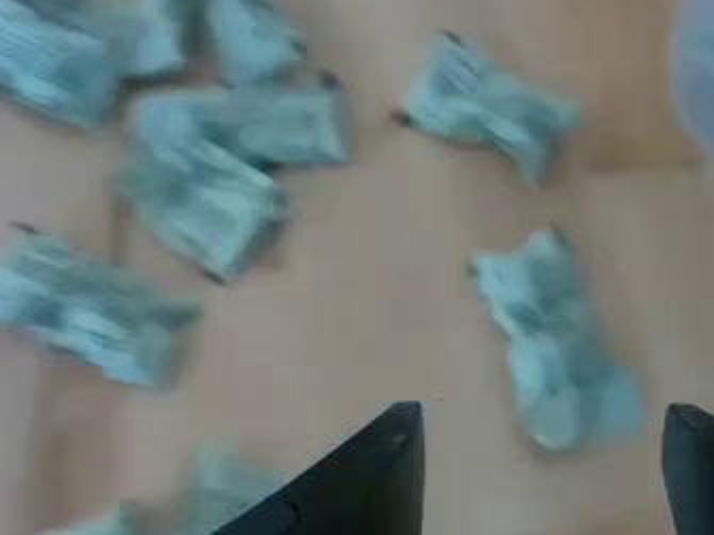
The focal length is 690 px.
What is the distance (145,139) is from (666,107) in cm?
15.3

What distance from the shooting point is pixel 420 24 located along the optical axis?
231mm

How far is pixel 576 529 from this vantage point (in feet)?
0.48

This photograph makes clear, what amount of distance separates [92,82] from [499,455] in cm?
16.2

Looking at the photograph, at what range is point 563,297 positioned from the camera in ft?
0.56

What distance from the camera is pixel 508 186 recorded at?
19.6 centimetres

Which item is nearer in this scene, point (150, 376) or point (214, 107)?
point (150, 376)

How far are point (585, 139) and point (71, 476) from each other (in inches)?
6.39

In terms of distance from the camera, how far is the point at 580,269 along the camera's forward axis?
17.9 cm

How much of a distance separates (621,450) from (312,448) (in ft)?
0.24

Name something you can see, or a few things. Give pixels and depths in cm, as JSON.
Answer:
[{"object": "loose sachet", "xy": [557, 342], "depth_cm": 16.2}]

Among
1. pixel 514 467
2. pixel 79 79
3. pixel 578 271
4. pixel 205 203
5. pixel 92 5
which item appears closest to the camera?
pixel 514 467

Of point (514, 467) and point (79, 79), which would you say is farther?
point (79, 79)

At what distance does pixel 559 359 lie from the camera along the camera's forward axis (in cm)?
16.0

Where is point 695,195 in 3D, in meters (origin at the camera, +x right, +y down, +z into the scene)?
(0.096, -0.021, 0.185)

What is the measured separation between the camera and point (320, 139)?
0.21 meters

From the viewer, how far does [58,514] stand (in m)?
0.17

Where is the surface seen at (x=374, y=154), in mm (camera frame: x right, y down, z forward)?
(6, -33, 208)
